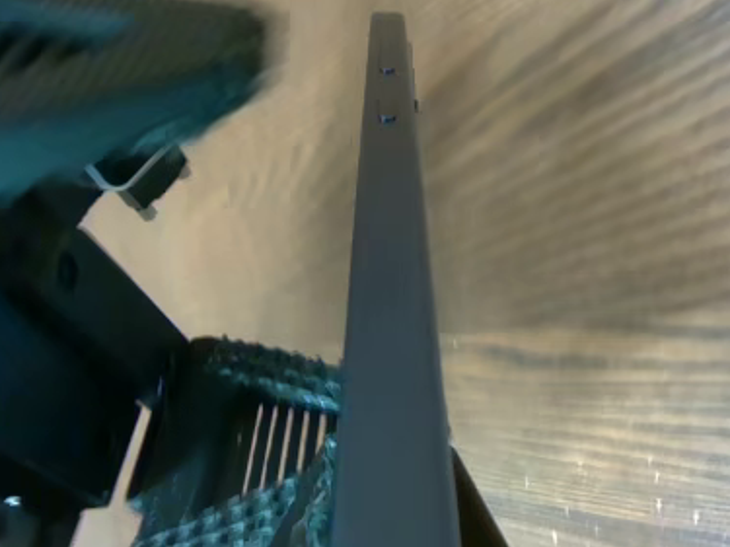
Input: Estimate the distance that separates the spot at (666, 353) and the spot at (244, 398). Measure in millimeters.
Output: Approximately 136 mm.
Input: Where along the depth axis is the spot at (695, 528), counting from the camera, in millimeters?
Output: I'd estimate 204 mm.
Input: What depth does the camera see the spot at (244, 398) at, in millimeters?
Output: Estimated at 170 mm.
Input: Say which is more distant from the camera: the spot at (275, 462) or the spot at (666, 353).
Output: The spot at (666, 353) is more distant.
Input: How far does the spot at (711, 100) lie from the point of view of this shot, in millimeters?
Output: I'd say 180 mm.
